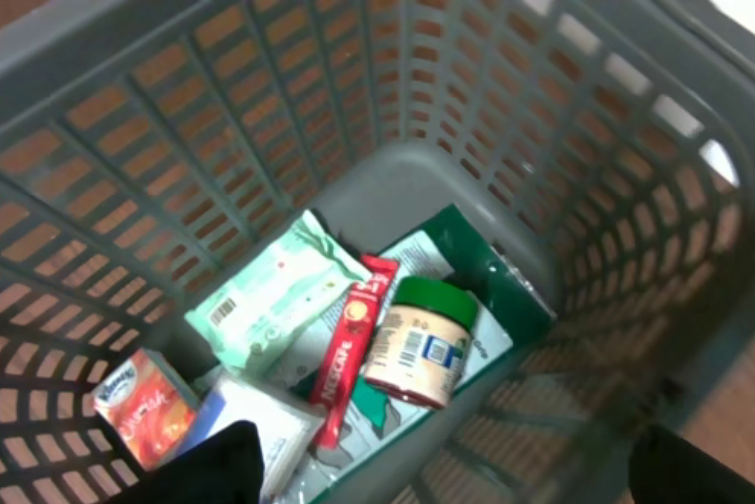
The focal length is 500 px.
The pale green pouch lies at roughly 15 inches from the camera.
At its longest, the pale green pouch measures roughly 5 inches.
